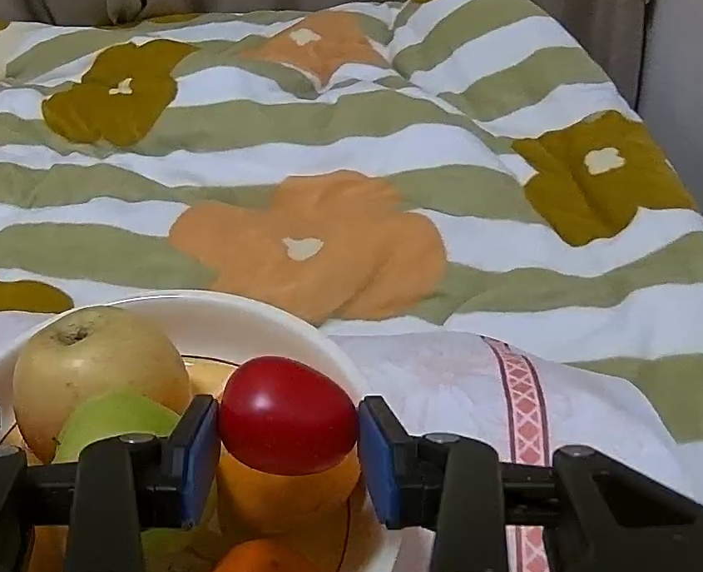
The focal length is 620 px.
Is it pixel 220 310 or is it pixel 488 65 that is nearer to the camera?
pixel 220 310

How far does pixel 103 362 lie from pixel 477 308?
1.313 feet

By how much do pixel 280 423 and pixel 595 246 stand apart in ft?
1.776

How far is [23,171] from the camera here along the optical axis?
0.752 meters

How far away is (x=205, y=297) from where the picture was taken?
0.275 metres

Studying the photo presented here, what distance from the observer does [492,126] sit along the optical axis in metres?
0.818

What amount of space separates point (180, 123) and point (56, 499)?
740 millimetres

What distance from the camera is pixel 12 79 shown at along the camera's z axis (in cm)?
101.8

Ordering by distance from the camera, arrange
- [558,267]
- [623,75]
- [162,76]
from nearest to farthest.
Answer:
1. [558,267]
2. [162,76]
3. [623,75]

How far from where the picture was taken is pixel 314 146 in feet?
2.362

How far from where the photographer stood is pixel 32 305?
1.869ft

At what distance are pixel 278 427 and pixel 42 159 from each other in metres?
0.790

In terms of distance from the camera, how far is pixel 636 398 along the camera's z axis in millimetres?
280

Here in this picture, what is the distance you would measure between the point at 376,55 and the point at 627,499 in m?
0.988

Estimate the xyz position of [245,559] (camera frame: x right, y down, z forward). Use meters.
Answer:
(-0.032, 0.088, 0.184)

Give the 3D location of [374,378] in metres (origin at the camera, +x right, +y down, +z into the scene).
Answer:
(0.011, 0.042, 0.283)

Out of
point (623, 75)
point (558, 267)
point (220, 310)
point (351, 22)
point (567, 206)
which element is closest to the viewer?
point (220, 310)

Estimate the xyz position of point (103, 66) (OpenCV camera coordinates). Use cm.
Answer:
(-40.2, -36.3, 91.8)

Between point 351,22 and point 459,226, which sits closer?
point 459,226

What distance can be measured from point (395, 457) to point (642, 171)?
25.60 inches

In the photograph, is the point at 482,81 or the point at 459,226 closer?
the point at 459,226

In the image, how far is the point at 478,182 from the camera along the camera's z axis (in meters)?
0.656

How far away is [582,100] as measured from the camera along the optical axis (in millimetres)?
781
